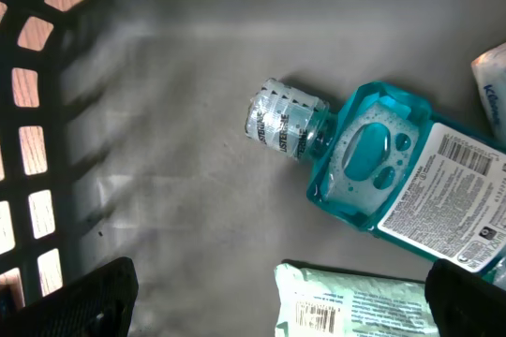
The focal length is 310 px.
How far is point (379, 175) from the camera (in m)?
0.139
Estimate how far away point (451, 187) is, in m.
0.139
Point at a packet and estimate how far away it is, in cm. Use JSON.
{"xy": [335, 304], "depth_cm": 17.1}
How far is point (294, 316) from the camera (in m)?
0.175
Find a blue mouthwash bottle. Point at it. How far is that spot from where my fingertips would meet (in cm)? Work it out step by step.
Where the fingertips would meet: at (275, 276), depth ≈ 9.5 cm
Blue mouthwash bottle: at (417, 181), depth ≈ 13.9 cm
Forward = object depth - fingertip depth = 13.9 - 9.5 = 4.4 cm
Right of the fingertips ≈ 6.5 cm
Down from the fingertips ≈ -2.8 cm
Total distance = √(forward² + right² + down²) = √(4.4² + 6.5² + (-2.8)²) = 8.3 cm
